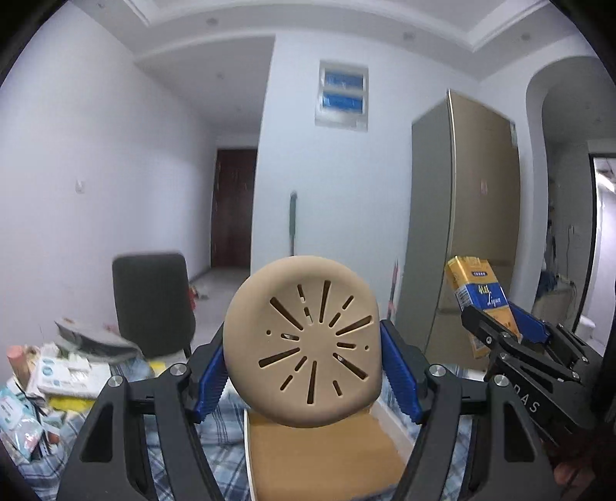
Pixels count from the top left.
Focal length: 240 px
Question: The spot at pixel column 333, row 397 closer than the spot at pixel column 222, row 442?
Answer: Yes.

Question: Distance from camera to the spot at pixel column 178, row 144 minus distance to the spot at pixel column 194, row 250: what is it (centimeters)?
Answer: -94.2

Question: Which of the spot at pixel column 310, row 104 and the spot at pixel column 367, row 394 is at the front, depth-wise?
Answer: spot at pixel column 367, row 394

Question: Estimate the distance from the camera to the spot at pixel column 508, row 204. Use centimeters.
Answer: 86.8

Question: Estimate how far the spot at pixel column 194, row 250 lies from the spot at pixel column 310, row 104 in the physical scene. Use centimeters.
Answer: 280.7

